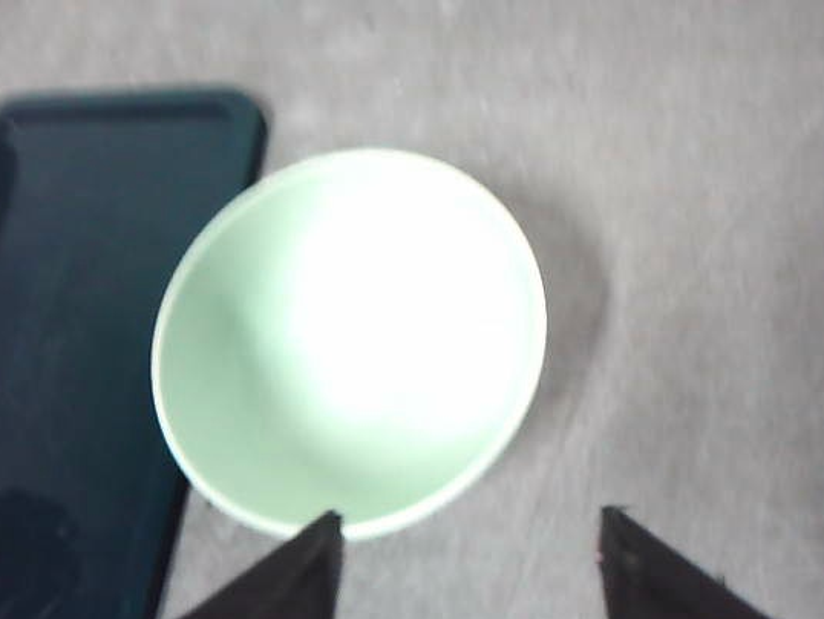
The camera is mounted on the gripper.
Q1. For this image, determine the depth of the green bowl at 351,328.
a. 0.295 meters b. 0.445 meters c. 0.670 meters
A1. a. 0.295 meters

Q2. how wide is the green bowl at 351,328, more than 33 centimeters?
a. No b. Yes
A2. a. No

